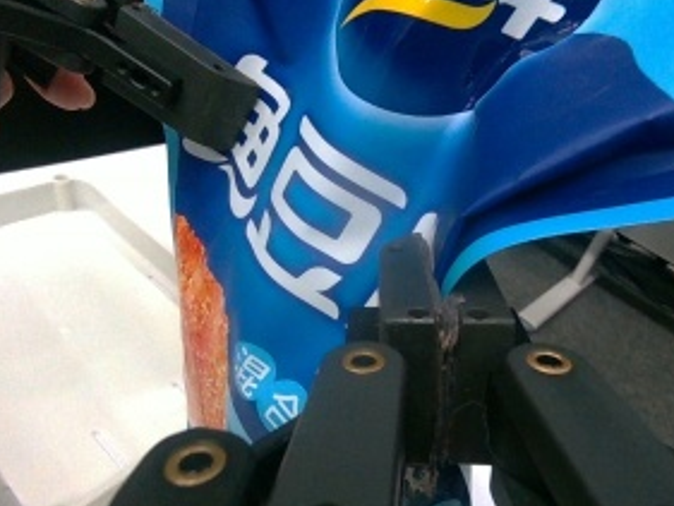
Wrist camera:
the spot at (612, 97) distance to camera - 7 cm
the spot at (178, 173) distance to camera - 17 cm
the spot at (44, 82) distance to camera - 18 cm
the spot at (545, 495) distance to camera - 6 cm
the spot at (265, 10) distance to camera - 13 cm
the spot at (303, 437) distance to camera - 6 cm
